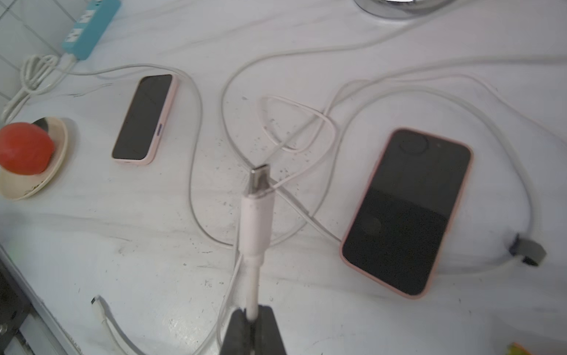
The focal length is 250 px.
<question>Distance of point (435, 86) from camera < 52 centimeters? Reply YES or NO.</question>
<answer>YES</answer>
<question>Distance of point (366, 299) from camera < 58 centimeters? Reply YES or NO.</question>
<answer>YES</answer>
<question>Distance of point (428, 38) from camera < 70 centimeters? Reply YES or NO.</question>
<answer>YES</answer>
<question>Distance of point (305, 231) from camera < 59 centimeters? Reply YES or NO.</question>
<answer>YES</answer>
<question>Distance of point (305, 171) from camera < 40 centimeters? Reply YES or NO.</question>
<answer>YES</answer>
